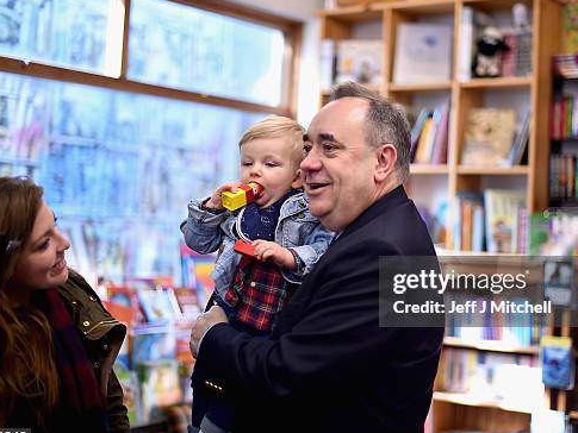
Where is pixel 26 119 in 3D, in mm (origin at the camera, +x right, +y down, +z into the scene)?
(-1315, -487, 4546)

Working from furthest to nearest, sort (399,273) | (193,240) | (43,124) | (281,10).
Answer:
1. (281,10)
2. (43,124)
3. (193,240)
4. (399,273)

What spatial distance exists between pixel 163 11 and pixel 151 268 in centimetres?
147

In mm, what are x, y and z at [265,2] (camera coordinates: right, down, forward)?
(-143, -1289, 5416)

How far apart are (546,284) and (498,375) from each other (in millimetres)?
633

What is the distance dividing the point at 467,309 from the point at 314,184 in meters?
2.73

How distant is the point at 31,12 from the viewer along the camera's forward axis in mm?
4491

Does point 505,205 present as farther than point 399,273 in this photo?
Yes

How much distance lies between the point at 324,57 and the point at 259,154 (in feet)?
11.0

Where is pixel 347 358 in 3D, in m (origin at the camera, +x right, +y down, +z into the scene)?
(0.12, 0.29, 1.82)

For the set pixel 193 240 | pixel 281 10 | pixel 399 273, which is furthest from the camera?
pixel 281 10

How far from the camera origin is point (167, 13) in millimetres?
5131

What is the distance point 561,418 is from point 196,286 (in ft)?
7.13

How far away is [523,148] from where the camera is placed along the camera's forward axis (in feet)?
16.1

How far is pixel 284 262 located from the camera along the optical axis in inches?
84.8

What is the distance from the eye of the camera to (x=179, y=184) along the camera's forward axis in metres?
5.32

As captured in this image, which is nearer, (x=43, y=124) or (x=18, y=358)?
(x=18, y=358)

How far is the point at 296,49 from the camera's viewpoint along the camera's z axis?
5866mm

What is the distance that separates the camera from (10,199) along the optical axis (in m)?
1.97

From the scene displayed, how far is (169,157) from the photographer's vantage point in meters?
5.27

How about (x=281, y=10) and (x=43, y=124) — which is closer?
(x=43, y=124)

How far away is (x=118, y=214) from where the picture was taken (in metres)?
5.03

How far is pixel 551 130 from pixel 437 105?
0.76 meters
